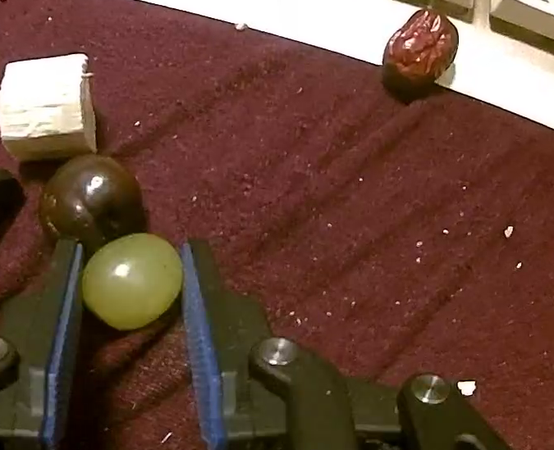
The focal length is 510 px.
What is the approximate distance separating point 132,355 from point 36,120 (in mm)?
68

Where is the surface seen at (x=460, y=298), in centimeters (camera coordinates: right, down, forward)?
(5.0, 2.1, 13.0)

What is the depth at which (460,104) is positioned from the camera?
0.532 ft

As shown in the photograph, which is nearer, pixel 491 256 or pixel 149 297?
pixel 149 297

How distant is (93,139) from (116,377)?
0.225 feet

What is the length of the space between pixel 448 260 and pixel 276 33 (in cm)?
10.0

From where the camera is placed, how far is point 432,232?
139 mm

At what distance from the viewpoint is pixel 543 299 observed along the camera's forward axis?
0.427 feet

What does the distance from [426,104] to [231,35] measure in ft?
0.24

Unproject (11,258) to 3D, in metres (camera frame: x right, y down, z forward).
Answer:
(-0.072, 0.011, 0.125)

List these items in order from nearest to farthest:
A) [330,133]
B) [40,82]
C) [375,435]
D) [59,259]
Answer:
[375,435]
[59,259]
[40,82]
[330,133]

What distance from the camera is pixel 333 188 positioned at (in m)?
0.14

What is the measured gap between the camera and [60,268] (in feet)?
0.33

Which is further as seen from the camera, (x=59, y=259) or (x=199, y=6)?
(x=199, y=6)

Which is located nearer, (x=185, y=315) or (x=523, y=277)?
(x=185, y=315)

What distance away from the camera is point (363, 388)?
0.269 feet

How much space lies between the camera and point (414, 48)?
0.501 feet

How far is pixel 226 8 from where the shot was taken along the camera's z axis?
178 millimetres

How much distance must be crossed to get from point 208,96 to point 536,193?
11.2 centimetres

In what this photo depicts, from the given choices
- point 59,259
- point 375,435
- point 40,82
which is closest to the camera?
point 375,435

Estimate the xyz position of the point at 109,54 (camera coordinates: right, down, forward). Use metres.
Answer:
(-0.059, -0.061, 0.165)

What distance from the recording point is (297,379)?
7.9 cm

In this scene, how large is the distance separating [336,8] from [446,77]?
0.160 feet
